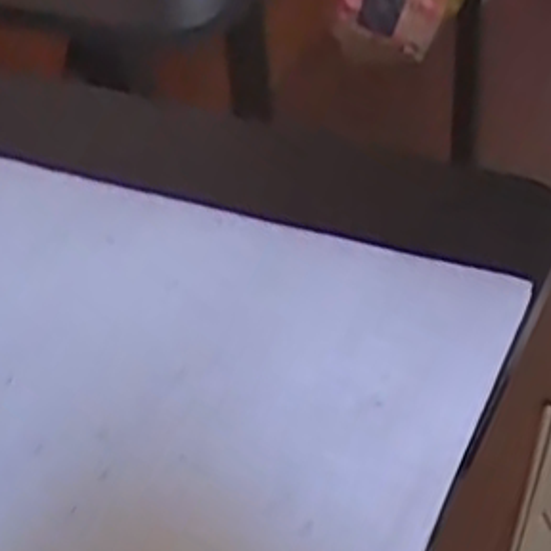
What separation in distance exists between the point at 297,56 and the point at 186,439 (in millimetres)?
962

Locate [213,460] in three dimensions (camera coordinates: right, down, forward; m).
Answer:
(-0.022, 0.065, 0.382)

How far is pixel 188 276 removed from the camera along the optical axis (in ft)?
1.497

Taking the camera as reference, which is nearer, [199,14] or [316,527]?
[316,527]

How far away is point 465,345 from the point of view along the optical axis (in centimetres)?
41.1

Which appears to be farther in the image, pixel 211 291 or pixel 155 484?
pixel 211 291

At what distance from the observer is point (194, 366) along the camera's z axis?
1.374 ft

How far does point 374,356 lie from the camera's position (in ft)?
1.347

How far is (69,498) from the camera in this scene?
368mm

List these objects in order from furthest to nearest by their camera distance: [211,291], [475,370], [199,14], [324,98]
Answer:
[324,98] → [199,14] → [211,291] → [475,370]

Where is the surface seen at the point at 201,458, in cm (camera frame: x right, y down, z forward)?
(-2.6, 6.5, 38.2)

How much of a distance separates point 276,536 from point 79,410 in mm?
96

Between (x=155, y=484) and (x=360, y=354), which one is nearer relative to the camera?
(x=155, y=484)

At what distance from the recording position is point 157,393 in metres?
0.409

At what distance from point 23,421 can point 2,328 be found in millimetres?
51

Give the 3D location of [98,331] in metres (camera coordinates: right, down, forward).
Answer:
(-0.071, 0.023, 0.441)

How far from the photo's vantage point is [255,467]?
37.8 centimetres

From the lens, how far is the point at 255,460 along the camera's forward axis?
380 millimetres

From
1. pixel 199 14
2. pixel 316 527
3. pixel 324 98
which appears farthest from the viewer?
pixel 324 98

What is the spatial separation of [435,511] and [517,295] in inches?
4.44

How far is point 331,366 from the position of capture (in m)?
0.413

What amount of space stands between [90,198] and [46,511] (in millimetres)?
175

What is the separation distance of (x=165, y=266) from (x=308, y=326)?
72 millimetres
